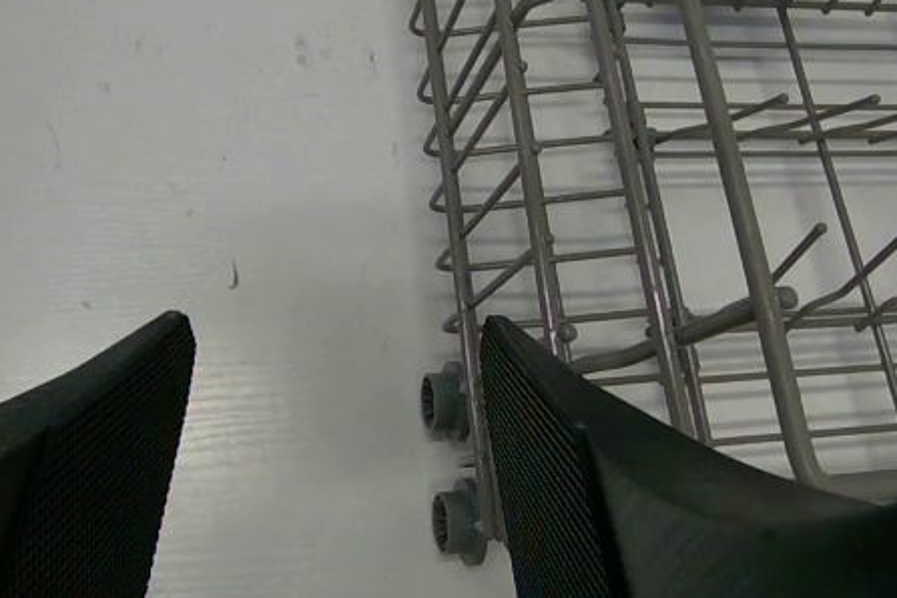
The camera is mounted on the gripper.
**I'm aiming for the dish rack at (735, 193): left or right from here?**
Right, no doubt.

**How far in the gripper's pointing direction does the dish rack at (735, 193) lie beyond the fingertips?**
About 2.9 centimeters along the axis.

